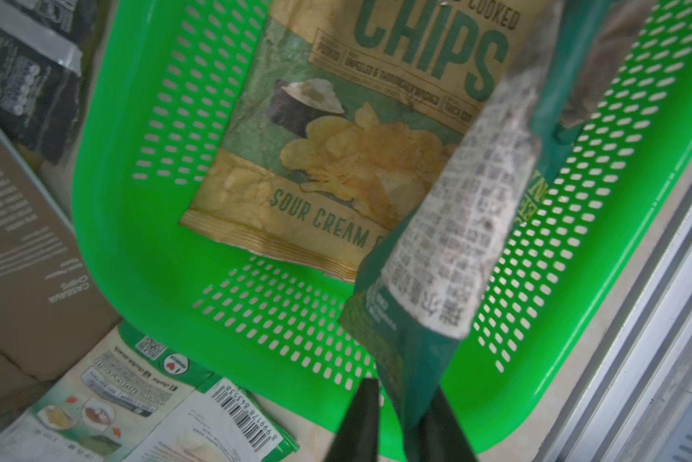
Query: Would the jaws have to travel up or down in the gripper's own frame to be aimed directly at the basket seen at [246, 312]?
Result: Shift down.
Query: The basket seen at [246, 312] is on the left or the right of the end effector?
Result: Left.
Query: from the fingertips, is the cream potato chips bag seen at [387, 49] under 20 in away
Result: Yes.
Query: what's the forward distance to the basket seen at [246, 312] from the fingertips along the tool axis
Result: 0.069 m in the pointing direction.
